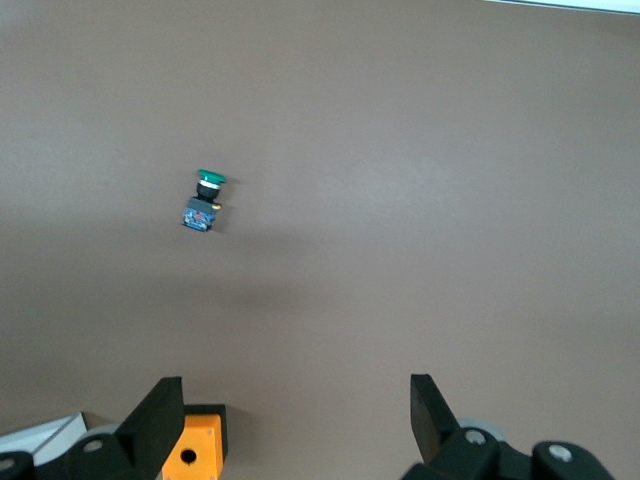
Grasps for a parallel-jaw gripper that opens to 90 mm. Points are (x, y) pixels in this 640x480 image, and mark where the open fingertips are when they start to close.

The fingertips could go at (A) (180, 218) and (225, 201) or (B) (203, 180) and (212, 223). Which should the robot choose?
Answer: A

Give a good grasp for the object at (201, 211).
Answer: [[186, 196], [228, 207]]

